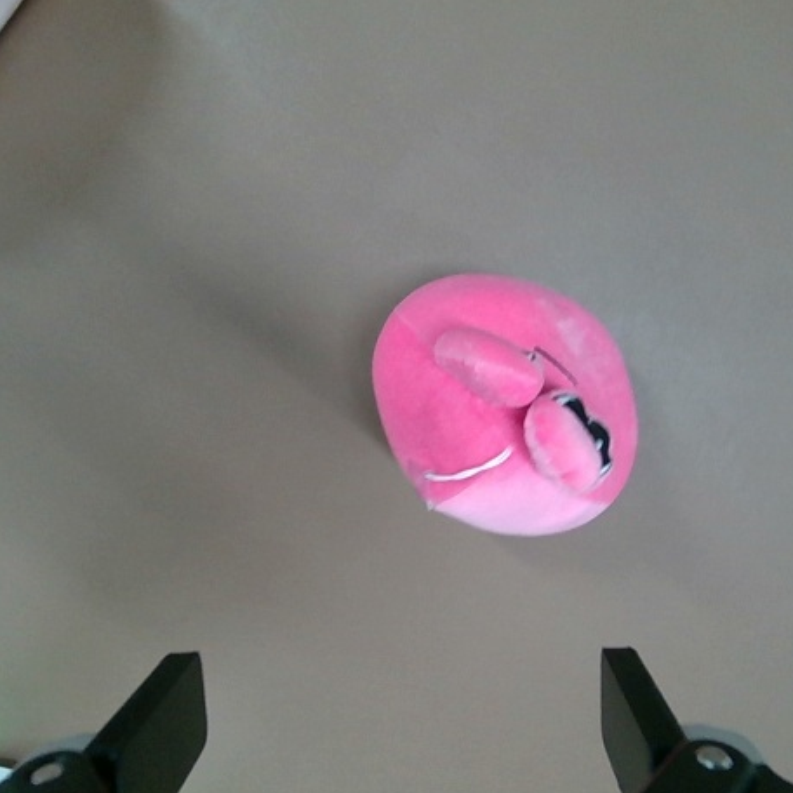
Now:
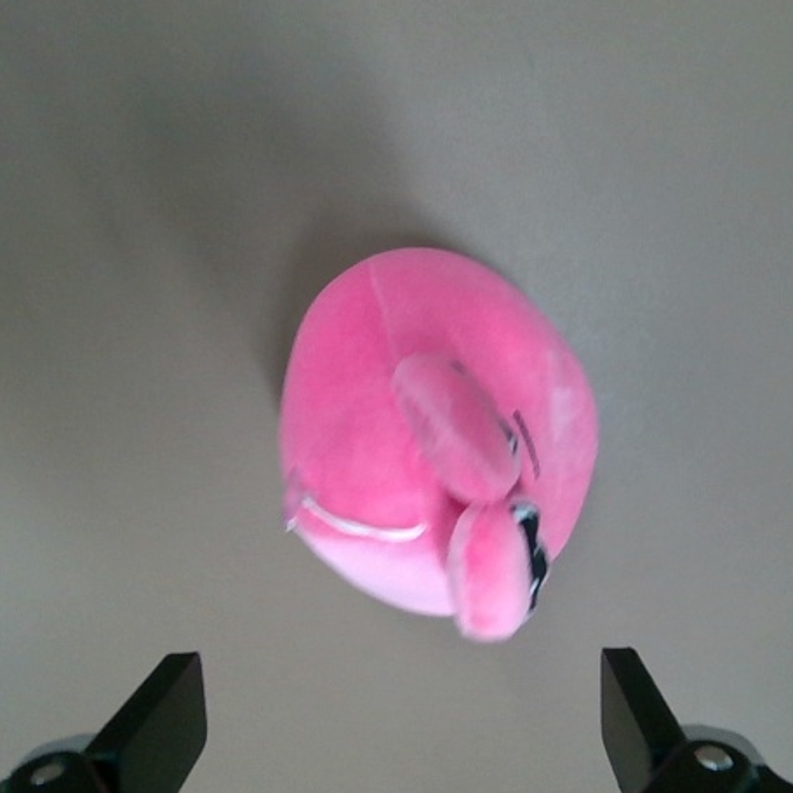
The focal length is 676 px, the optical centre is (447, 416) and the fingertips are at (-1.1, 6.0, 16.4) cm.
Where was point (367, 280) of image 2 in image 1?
[397, 319]
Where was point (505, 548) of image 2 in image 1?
[560, 422]
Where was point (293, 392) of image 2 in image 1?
[387, 416]
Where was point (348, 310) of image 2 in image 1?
[394, 343]
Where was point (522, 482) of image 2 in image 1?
[556, 382]
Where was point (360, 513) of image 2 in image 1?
[466, 462]
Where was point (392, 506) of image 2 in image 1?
[482, 445]
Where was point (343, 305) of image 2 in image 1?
[390, 342]
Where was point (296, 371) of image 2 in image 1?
[382, 400]
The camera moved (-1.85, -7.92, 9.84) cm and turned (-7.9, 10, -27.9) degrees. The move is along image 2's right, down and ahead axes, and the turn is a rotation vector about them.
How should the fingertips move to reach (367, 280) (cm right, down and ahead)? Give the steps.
Same point in image 1: (397, 319)
Lens distortion: small
With the camera's turn undone = (397, 319) rotated by (7.9, -10, 27.9) degrees = (355, 179)
Shift in y = 179 - 280 = -101 px
Pixels from centre = 179 - 416 = -237 px
Depth = (focal length · move down - pixels from centre · move ahead) / shift = (676 · (-7.92) - (-237) · 9.84) / (-101) = (-5353.92 - (-2332.08)) / (-101) = -3021.84 / (-101) = 29.9 cm
Right of the camera = (x - centre x) · depth / focal length = (367 - 447) · 29.9 / 676 = -3.5 cm
Down from the camera = (y - centre y) · depth / focal length = (280 - 416) · 29.9 / 676 = -6.0 cm
From the fingertips = (right, down, depth) - fingertips = (-3.5, -6.0, 29.9) - (-1.1, 6.0, 16.4) = (-2.4, -12.0, 13.5) cm
Is that point where the fingertips would close? no
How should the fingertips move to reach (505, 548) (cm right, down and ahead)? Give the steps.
Same point in image 1: (560, 422)
Lens distortion: small
With the camera's turn undone = (560, 422) rotated by (7.9, -10, 27.9) degrees = (452, 356)
Shift in y = 356 - 548 = -192 px
Pixels from centre = 356 - 416 = -60 px
Depth = (focal length · move down - pixels from centre · move ahead) / shift = (676 · (-7.92) - (-60) · 9.84) / (-192) = (-5353.92 - (-590.4)) / (-192) = -4763.52 / (-192) = 24.8 cm
Right of the camera = (x - centre x) · depth / focal length = (505 - 447) · 24.8 / 676 = 2.1 cm
Down from the camera = (y - centre y) · depth / focal length = (548 - 416) · 24.8 / 676 = 4.8 cm
From the fingertips = (right, down, depth) - fingertips = (2.1, 4.8, 24.8) - (-1.1, 6.0, 16.4) = (3.2, -1.2, 8.4) cm
Is that point where the fingertips would close? no
